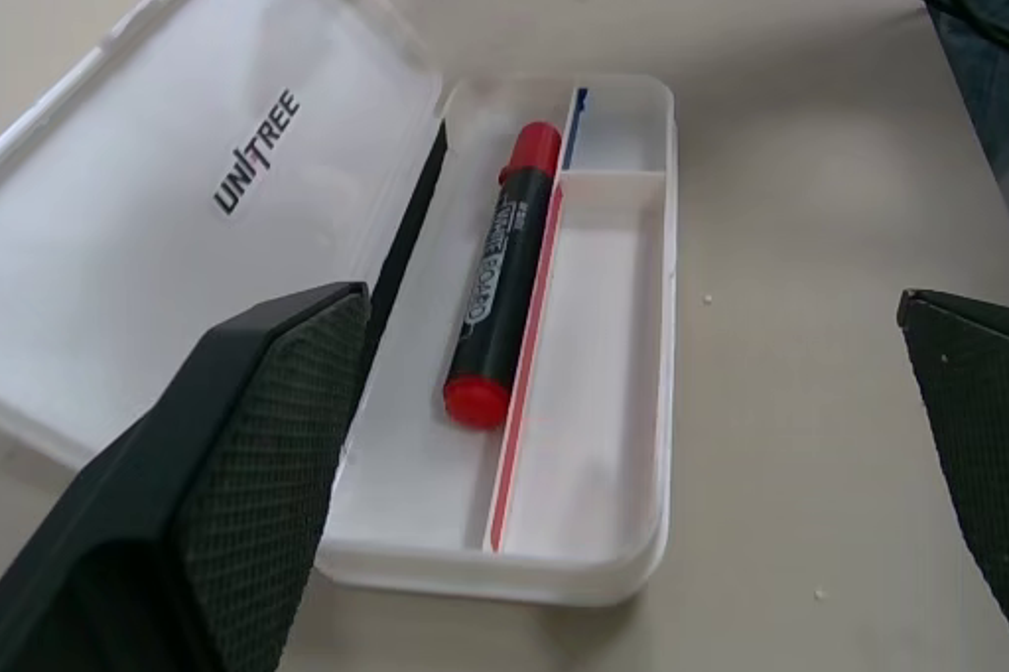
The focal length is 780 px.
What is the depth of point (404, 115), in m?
0.230
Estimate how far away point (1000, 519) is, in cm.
7.9
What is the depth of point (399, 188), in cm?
21.8
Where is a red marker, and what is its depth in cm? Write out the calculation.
Pixel: (497, 304)
Endpoints: (479, 268), (534, 283)
Size in the image = sqrt((534 - 479)**2 + (283 - 268)**2) = 57 px
True size ~ 1.6 cm
Distance from the camera = focal length * true size / size in the image = 780 * 1.6 / 57 = 21.9 cm
